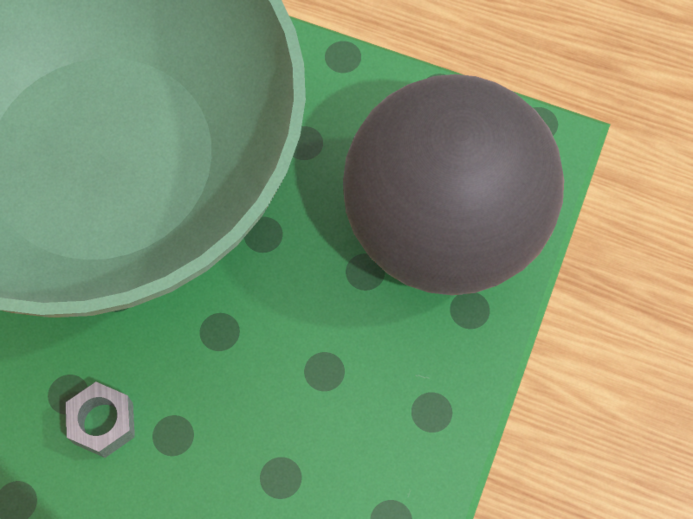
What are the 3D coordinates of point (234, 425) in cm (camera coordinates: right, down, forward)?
(-3.0, 4.4, 31.1)

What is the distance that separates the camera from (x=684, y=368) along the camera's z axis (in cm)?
102.5

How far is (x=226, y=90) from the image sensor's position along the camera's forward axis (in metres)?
0.334

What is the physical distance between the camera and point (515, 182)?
279 mm

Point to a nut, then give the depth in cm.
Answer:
(88, 403), 30.7 cm

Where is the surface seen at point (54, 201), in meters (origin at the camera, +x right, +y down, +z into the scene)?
(-0.082, -0.016, 0.329)

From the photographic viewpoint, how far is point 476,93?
28.5cm

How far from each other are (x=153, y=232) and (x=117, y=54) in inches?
2.26

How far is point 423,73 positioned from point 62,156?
0.107m

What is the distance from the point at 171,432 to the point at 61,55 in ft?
0.381

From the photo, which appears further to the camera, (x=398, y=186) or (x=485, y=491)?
(x=485, y=491)

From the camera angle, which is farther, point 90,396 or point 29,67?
point 29,67

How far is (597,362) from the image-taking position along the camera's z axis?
3.372 feet

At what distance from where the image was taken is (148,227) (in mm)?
326

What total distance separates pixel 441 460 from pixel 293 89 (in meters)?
0.104

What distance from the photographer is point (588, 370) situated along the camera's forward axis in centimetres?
102.5

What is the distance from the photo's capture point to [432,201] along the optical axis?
277mm

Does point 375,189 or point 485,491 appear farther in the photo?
point 485,491
